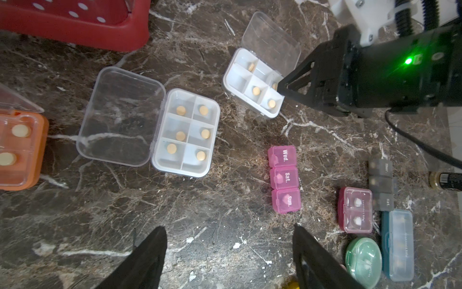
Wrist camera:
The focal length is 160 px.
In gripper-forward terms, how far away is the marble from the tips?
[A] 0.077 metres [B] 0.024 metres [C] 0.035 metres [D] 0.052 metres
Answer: [D] 0.052 metres
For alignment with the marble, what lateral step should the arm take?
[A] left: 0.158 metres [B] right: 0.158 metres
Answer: [A] left: 0.158 metres
